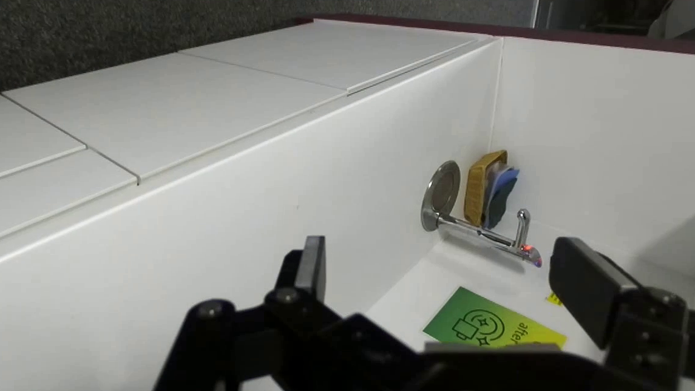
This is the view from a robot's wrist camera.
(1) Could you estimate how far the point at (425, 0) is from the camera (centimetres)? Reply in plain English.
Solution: Approximately 248 cm.
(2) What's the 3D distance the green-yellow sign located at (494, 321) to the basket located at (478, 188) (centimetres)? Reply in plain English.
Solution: It comes to 45 cm.
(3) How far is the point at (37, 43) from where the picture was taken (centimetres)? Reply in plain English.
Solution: That's 115 cm.
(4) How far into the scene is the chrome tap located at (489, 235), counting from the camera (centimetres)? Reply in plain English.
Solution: Roughly 117 cm from the viewpoint.
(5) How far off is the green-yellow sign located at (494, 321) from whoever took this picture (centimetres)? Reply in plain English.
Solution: Close to 106 cm.
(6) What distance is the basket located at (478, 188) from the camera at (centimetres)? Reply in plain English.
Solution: 134 cm or so.
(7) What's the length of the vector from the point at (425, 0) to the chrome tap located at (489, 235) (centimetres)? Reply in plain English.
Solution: It comes to 183 cm.
